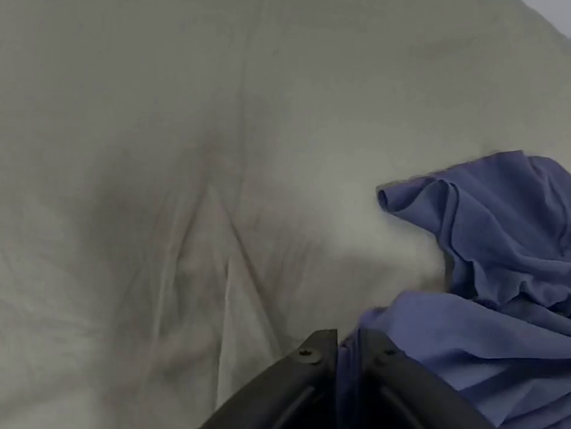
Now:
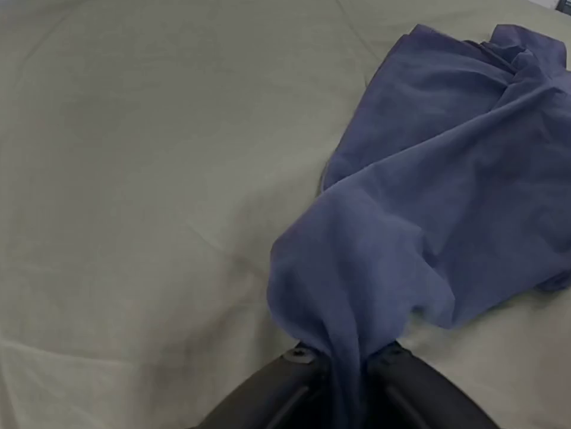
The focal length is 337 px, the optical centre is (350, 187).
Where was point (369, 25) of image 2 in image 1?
[265, 41]
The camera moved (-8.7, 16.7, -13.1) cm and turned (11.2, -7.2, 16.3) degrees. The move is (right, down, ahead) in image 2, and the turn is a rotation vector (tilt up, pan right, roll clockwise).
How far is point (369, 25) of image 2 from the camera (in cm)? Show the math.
Match in image 1: (265, 41)
Lens distortion: too large to triangulate
Estimated depth ≈ 41.6 cm
